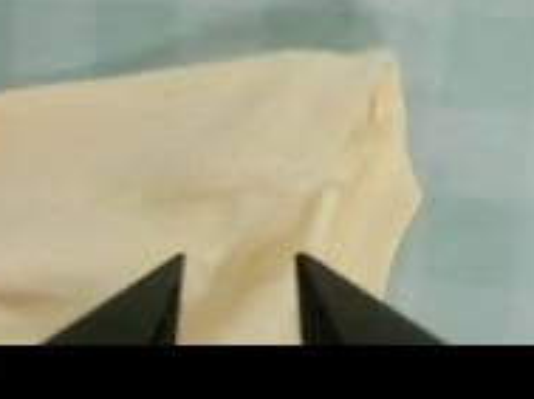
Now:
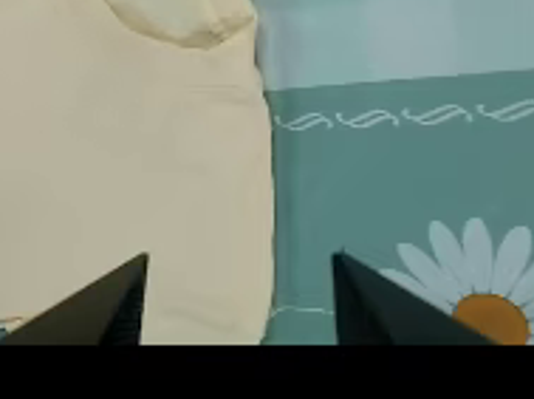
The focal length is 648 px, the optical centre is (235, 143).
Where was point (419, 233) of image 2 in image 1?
out of view
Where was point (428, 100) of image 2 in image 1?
out of view
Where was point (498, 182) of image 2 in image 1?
out of view
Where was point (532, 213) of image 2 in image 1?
out of view
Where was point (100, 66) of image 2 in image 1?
out of view
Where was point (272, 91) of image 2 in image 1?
out of view
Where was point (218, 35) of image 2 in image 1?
out of view
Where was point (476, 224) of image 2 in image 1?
out of view
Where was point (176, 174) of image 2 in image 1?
out of view
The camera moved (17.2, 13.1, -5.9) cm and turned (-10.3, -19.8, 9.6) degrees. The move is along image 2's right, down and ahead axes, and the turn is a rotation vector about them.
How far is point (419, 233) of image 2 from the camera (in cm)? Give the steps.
Match in image 1: out of view, so can't triangulate
Estimated depth ≈ 34.2 cm
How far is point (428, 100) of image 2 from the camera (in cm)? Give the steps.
Match in image 1: out of view, so can't triangulate
Estimated depth ≈ 32.1 cm
